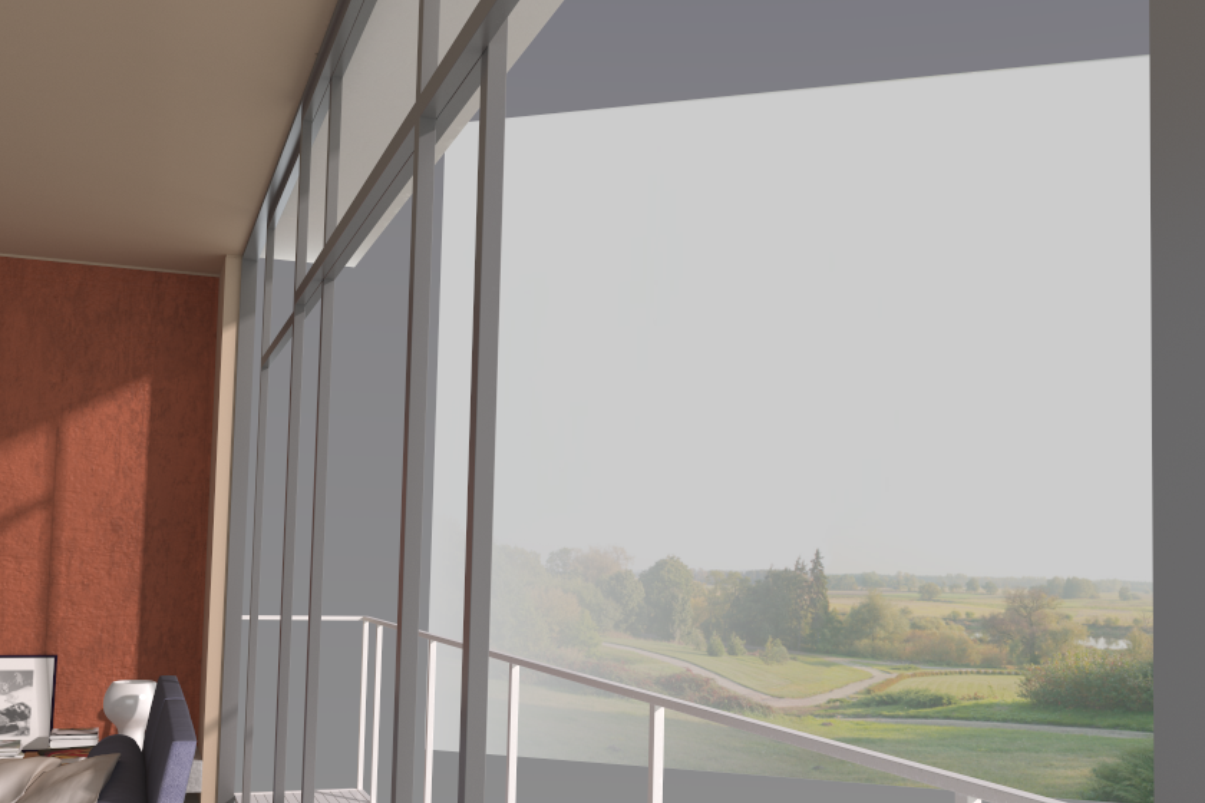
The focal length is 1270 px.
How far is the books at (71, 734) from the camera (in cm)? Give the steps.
Endpoints: (49, 732), (98, 735)
Real size ≈ 27.2 cm
Size in pixels = sqrt((98 - 49)^2 + (735 - 732)^2) = 49 px
Distance from the camera = focal length * real size / size in pixels = 1270 * 27.2 / 49 = 705.0 cm
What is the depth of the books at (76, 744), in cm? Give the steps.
Endpoints: (49, 743), (96, 743)
Real size ≈ 26.4 cm
Size in pixels = 96 - 49 = 47 px
Distance from the camera = focal length * real size / size in pixels = 1270 * 26.4 / 47 = 713.4 cm
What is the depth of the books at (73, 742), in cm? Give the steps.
Endpoints: (48, 743), (97, 742)
Real size ≈ 27.1 cm
Size in pixels = sqrt((97 - 48)^2 + (743 - 742)^2) = 49 px
Distance from the camera = focal length * real size / size in pixels = 1270 * 27.1 / 49 = 702.4 cm
